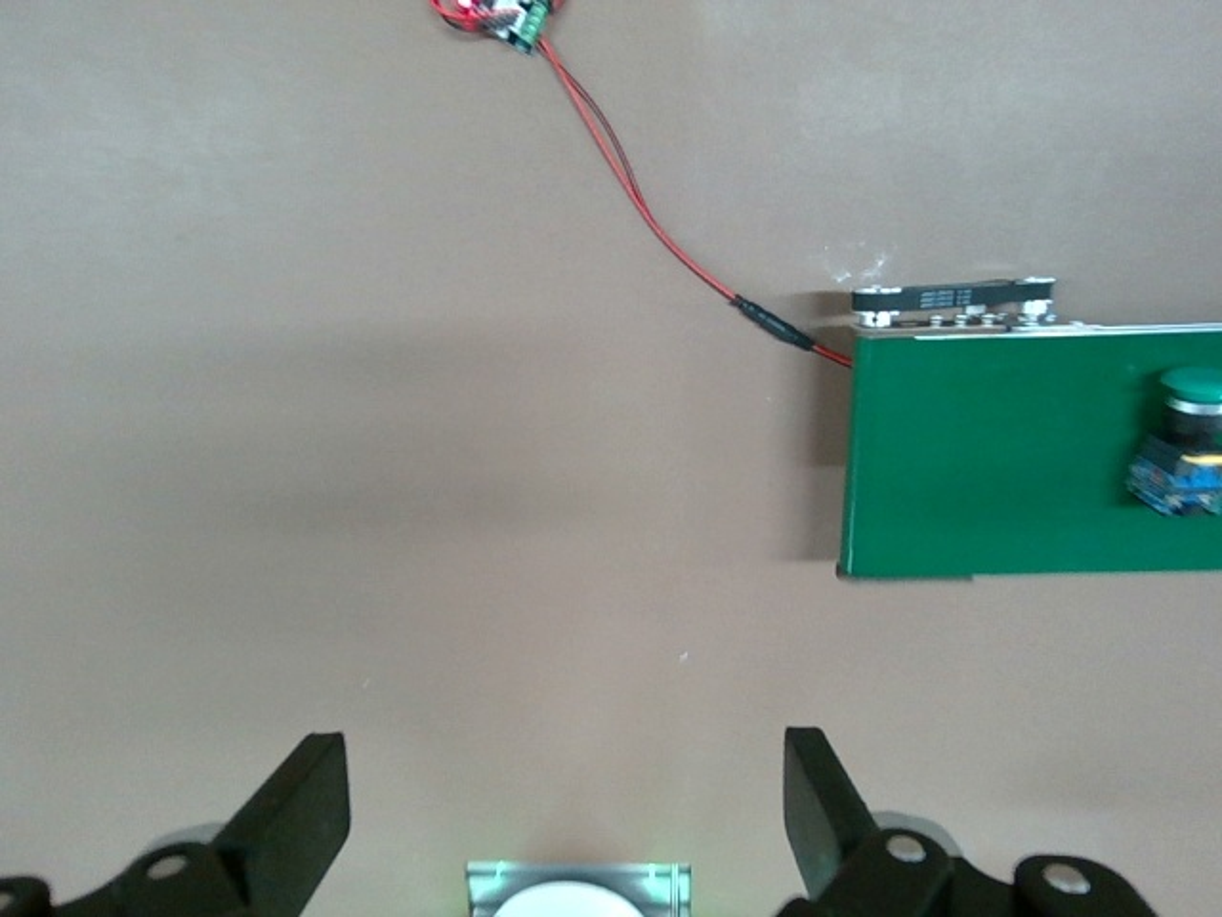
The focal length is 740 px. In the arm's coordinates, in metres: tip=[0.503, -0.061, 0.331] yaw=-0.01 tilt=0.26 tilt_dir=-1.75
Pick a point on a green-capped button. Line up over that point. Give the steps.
Green-capped button: at (1194, 383)
Going straight down, the gripper lands at: (624, 381)
Error right in the picture ≈ 0.314 m
Error up in the picture ≈ 0.016 m
Picture right, in the arm's axes = (cos(yaw), sin(yaw)) = (cos(-0.01), sin(-0.01)) = (1.000, -0.010)
Picture up, in the arm's axes = (-sin(yaw), cos(yaw)) = (0.010, 1.000)
Move = error right · picture right + error up · picture up = 0.314 · (1.000, -0.010) + 0.016 · (0.010, 1.000) = (0.314, 0.013) m
New position = tip + move = (0.503, -0.061) + (0.314, 0.013) = (0.817, -0.048) m
Distance to move = √(0.314² + 0.013²) = 0.314 m
Lined up before the move (within 0.02 m)? 0.314 ≥ 0.02, so no
